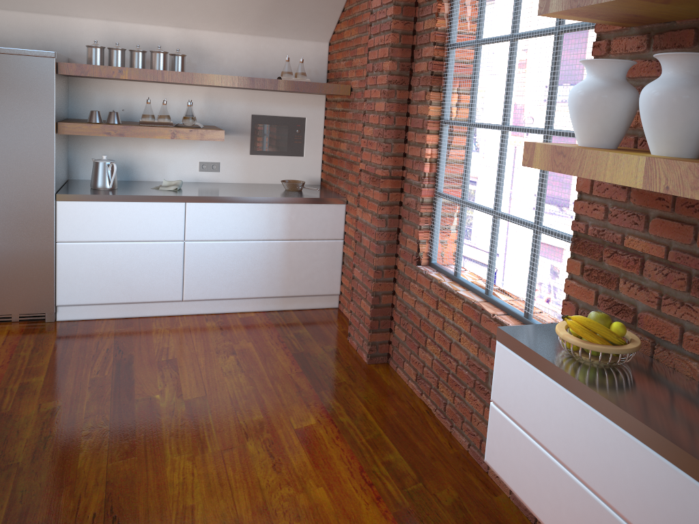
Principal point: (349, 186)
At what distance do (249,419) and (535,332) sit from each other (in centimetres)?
163

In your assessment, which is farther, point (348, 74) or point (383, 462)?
point (348, 74)

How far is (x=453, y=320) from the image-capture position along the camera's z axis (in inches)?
117

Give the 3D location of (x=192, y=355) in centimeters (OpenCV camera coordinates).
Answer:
(-95, 102, 363)

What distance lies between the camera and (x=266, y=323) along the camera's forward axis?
13.9 feet

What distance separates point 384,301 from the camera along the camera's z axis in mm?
3641

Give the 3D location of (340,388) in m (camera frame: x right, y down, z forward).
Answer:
(-0.05, 1.12, 3.33)

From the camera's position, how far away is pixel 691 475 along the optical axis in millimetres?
1267

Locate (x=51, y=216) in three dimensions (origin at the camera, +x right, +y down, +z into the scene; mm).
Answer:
(-1929, 195, 3888)

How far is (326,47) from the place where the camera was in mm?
5039

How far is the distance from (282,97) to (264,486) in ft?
10.5

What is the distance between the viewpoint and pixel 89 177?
4600mm

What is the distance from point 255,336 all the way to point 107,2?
2597mm

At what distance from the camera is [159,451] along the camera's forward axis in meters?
2.63

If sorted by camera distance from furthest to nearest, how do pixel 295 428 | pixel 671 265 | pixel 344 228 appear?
pixel 344 228 → pixel 295 428 → pixel 671 265

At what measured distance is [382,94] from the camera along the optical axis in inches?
139

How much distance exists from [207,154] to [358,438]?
2753 millimetres

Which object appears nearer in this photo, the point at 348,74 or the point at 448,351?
the point at 448,351

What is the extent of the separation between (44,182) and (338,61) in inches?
91.7

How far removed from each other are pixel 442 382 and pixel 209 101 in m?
2.90

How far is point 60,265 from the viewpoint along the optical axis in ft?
13.0

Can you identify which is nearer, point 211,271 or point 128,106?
point 211,271

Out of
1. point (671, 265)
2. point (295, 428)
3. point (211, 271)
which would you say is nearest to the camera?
point (671, 265)
